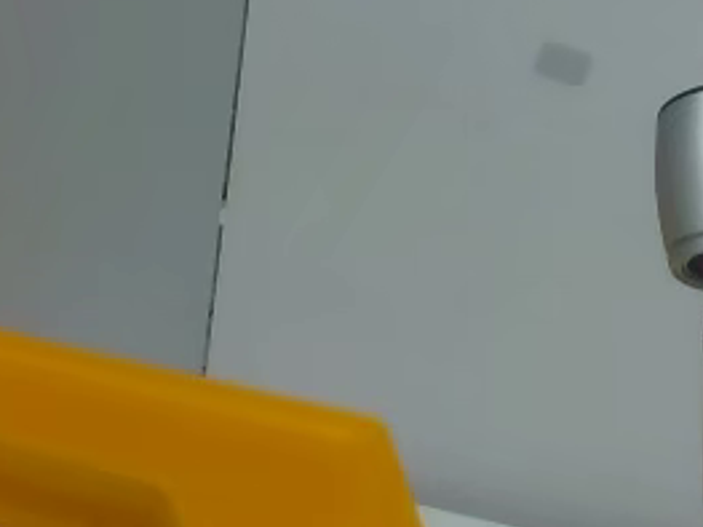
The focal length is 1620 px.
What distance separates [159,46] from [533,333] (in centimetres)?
27.0

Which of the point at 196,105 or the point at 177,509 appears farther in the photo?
the point at 196,105

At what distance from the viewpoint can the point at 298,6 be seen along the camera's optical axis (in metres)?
0.98

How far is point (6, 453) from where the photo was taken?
18.68 inches

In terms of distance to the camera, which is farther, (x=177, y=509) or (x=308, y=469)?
(x=308, y=469)

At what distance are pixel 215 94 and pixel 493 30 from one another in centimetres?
16.8

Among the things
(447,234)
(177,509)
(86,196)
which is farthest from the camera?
(447,234)

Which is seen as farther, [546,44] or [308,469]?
[546,44]

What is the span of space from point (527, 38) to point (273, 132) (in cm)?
16.3

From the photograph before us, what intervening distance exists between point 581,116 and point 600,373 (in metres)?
0.15

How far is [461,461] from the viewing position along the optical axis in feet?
3.17

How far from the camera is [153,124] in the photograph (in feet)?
2.96

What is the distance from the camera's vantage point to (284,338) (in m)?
0.99

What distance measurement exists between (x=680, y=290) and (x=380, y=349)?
0.18m

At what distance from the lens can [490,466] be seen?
961mm

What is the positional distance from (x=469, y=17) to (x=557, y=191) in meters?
0.11

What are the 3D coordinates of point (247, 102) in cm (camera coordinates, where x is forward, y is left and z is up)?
(99.1, 6.4, 9.8)

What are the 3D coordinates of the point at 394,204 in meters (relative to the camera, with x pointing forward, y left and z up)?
(0.968, -0.025, 0.035)

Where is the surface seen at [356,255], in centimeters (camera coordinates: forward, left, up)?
(97.7, -0.3, 0.5)

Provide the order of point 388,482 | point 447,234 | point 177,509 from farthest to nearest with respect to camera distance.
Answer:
point 447,234, point 388,482, point 177,509

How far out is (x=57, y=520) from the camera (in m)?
0.47

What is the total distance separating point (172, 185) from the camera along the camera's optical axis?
0.94m

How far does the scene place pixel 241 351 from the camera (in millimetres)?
1003
